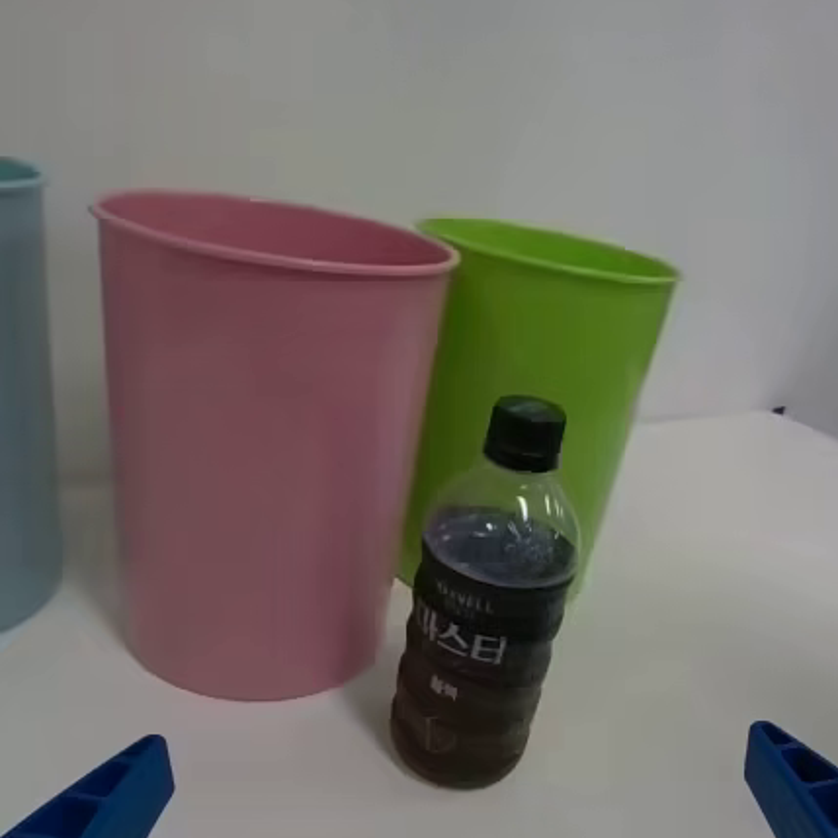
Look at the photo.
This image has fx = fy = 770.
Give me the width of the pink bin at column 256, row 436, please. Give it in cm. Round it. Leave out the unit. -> 14
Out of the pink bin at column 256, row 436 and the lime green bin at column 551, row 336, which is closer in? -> pink bin
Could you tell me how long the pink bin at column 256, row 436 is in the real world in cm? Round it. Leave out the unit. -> 26
